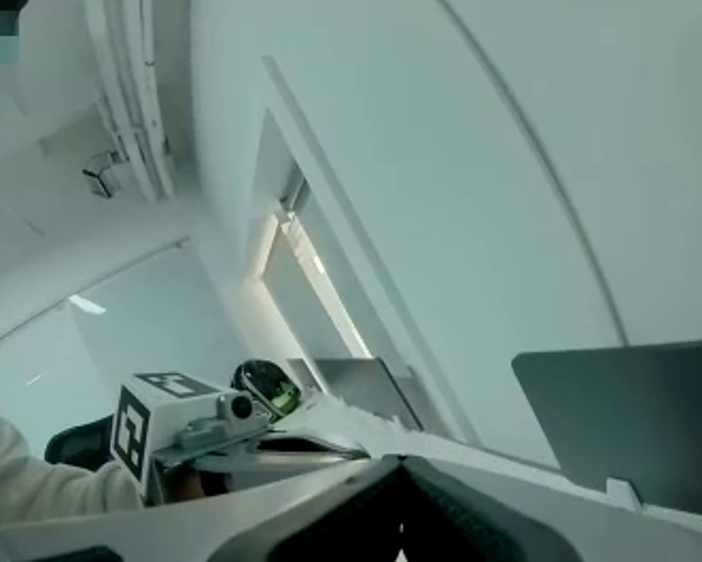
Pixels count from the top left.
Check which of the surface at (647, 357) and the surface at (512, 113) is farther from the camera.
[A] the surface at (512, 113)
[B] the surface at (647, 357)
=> [A]
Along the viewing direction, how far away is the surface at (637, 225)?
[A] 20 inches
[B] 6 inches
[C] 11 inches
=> [C]
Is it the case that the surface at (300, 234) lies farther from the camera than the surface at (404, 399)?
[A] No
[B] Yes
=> [B]
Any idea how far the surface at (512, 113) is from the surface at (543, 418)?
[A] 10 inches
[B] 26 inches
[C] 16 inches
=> [C]
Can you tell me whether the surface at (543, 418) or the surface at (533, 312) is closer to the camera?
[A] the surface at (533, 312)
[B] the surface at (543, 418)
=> [B]
